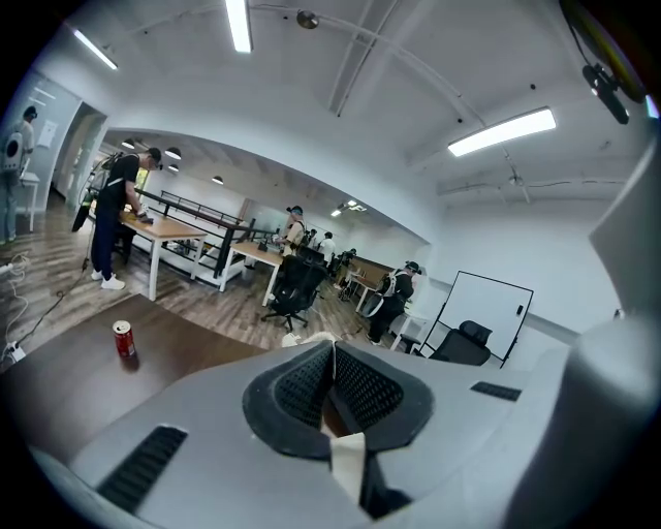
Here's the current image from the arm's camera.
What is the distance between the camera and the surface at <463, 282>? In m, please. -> 1.971 m
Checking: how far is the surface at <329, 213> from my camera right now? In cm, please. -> 498.4 cm
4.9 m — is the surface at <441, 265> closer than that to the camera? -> Yes
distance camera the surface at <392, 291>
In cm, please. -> 232.8 cm
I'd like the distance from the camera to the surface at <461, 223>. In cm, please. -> 241.0 cm
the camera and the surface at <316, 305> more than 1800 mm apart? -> Yes
